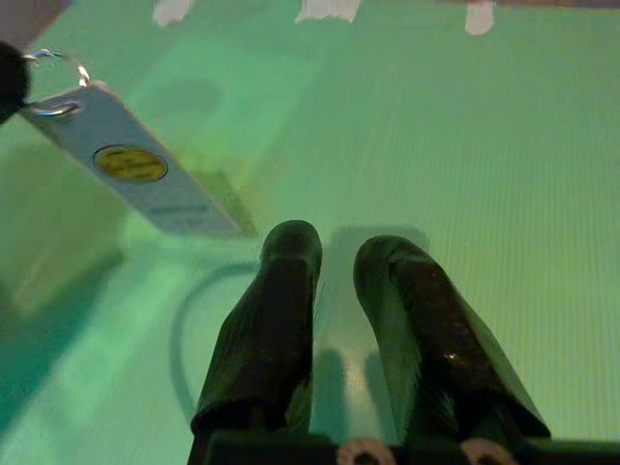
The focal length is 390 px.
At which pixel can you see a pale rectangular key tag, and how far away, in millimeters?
(125, 161), 144 millimeters

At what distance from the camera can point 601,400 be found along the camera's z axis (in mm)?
139

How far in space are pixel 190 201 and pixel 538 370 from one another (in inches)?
6.04

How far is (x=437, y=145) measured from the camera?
0.699 ft

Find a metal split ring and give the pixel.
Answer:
(50, 79)

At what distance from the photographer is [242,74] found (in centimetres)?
27.8

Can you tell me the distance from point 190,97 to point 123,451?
0.705 feet

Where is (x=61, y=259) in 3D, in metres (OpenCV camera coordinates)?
(-0.133, 0.016, 0.211)

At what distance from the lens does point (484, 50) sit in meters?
0.25

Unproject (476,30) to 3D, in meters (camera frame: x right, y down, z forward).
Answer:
(0.111, -0.133, 0.263)

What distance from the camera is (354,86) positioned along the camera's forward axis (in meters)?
0.25

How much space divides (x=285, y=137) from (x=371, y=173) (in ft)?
0.20

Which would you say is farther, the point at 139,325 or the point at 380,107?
the point at 380,107

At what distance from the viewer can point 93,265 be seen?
205 millimetres

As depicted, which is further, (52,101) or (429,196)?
(429,196)

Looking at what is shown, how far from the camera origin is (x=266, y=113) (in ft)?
0.82

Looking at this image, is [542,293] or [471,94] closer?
[542,293]

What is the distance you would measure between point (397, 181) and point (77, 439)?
18.2 centimetres

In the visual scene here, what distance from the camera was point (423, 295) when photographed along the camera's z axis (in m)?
0.07
